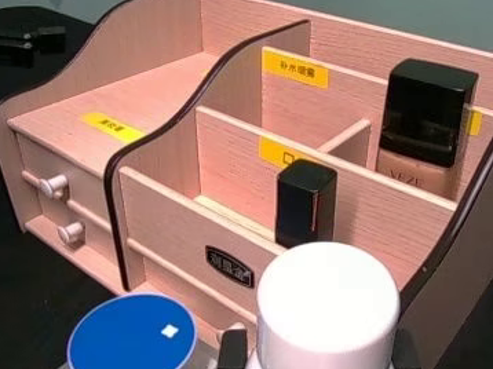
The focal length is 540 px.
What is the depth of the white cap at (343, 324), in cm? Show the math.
Actual size ≈ 3.1 cm
Endpoints: (258, 323), (396, 326)
Apparent size = sqrt((396 - 258)^2 + (326 - 323)^2) = 138 px
Depth = focal length * actual size / apparent size = 540 * 3.1 / 138 = 12.1 cm
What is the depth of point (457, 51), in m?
0.319
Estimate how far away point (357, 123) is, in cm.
31.0
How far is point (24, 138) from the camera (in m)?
0.337
